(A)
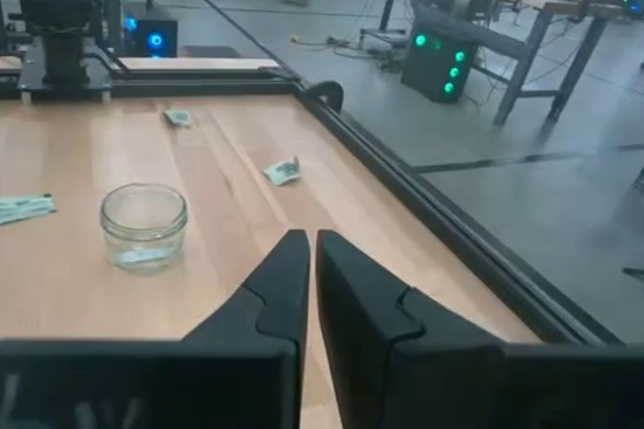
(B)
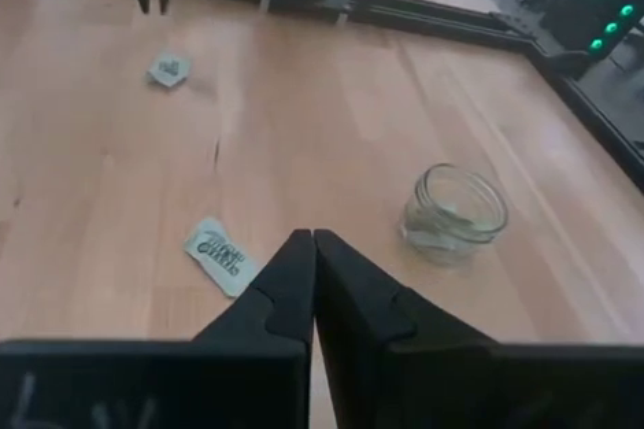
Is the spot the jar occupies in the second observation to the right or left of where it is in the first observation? right
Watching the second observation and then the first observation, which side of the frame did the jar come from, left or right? right
